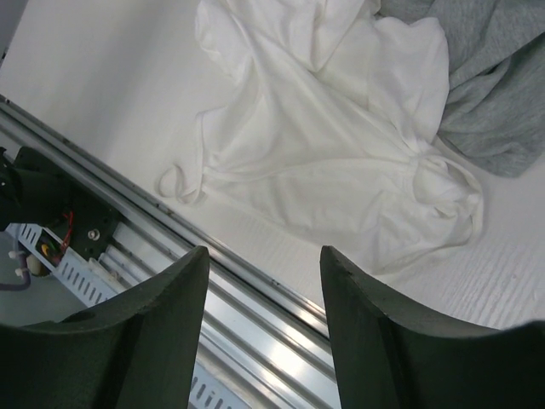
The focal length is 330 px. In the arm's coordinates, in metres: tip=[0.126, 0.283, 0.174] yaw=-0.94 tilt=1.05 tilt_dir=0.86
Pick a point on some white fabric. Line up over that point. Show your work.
White fabric: at (318, 146)
Spot straight below the gripper: (333, 252)
Error right in the image ≈ -0.010 m
Error up in the image ≈ 0.096 m
Image right, in the arm's axes = (cos(yaw), sin(yaw)) = (cos(-0.94), sin(-0.94)) = (0.590, -0.808)
Image up, in the arm's axes = (-sin(yaw), cos(yaw)) = (0.808, 0.590)
Move = error right · image right + error up · image up = -0.010 · (0.590, -0.808) + 0.096 · (0.808, 0.590) = (0.072, 0.065) m
Target = tip + move = (0.126, 0.283) + (0.072, 0.065) = (0.198, 0.348) m
Length of the move = √(0.072² + 0.065²) = 0.097 m
Already lined up (within 0.02 m)? 0.097 ≥ 0.02, so no
